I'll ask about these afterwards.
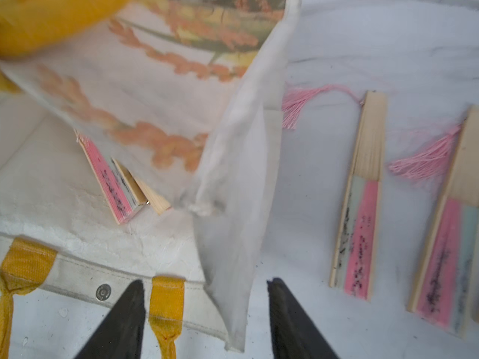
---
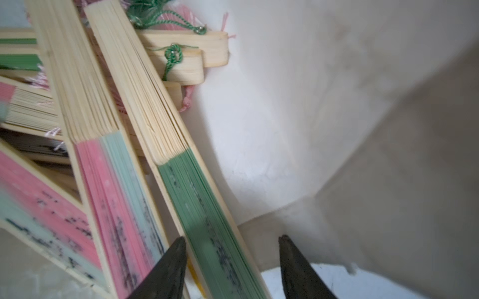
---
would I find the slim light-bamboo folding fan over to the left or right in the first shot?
right

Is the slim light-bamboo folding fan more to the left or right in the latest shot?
left

